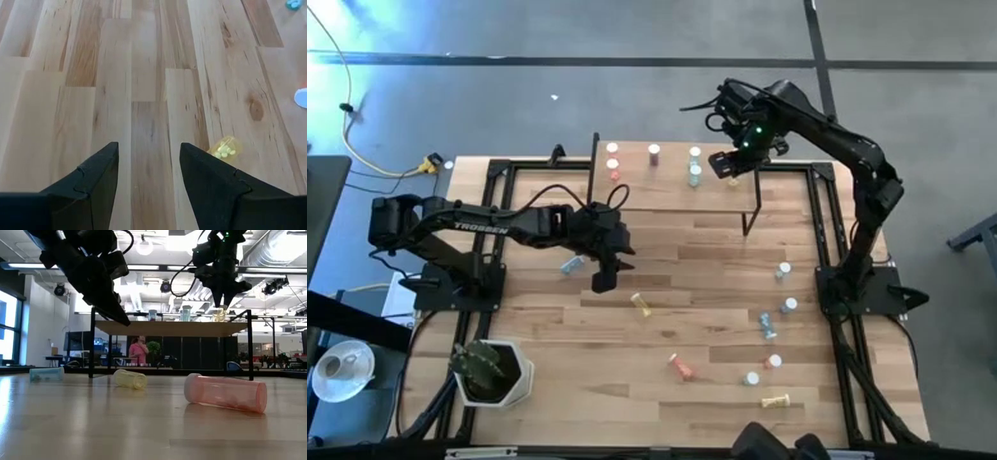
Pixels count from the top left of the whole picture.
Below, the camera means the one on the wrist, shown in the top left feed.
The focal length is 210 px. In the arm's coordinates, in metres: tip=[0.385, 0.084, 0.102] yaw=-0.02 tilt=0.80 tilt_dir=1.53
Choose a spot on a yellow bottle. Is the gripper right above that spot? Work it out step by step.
Yellow bottle: pixel (224, 148)
Where the gripper would land: (142, 183)
Offset right in the image ~ 0.090 m
Offset up in the image ~ 0.037 m
Image right, in the arm's axes = (cos(yaw), sin(yaw)) = (cos(-0.02), sin(-0.02)) = (1.000, -0.020)
Image up, in the arm's axes = (-sin(yaw), cos(yaw)) = (0.020, 1.000)
Move = offset right * image right + offset up * image up = 0.090 * (1.000, -0.020) + 0.037 * (0.020, 1.000) = (0.091, 0.035) m
New position = tip + move = (0.385, 0.084) + (0.091, 0.035) = (0.476, 0.119) m
Length of the move = sqrt(0.091**2 + 0.035**2) = 0.097 m
Lined up (within 0.02 m)? 0.097 >= 0.02, so no
